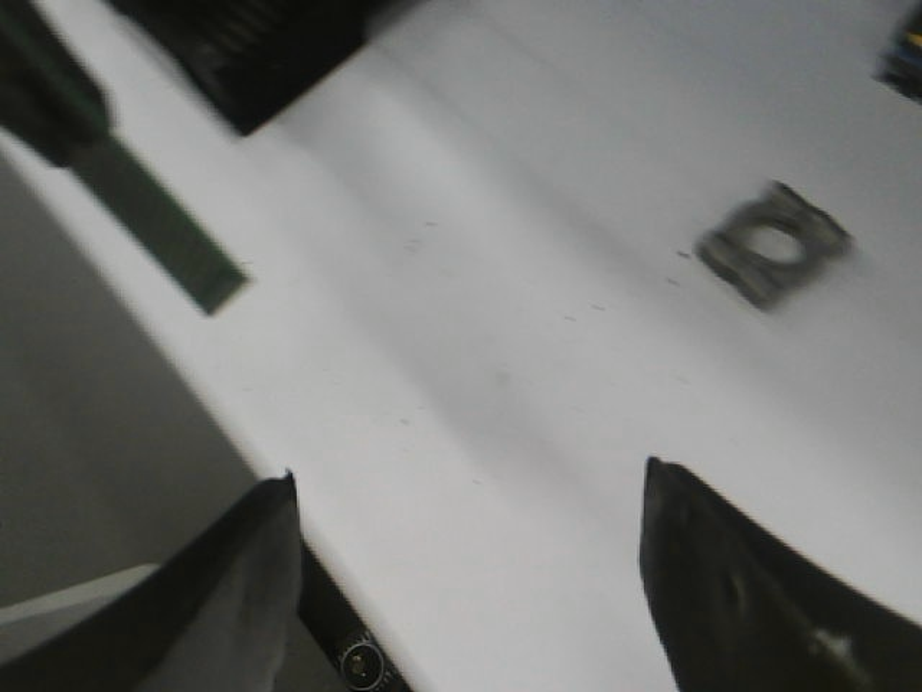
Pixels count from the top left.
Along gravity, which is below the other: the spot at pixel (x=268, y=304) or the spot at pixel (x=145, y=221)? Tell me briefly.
It's the spot at pixel (x=268, y=304).
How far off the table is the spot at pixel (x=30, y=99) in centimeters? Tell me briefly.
It's 20.7 centimetres up.
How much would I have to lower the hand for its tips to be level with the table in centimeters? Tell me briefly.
The tips are 18.1 centimetres up.
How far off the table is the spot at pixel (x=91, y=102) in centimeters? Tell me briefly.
It's 20.1 centimetres up.
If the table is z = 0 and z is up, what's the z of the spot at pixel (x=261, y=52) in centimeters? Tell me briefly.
Its height is 3.2 centimetres.
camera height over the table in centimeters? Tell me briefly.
The camera is at 30.0 centimetres.
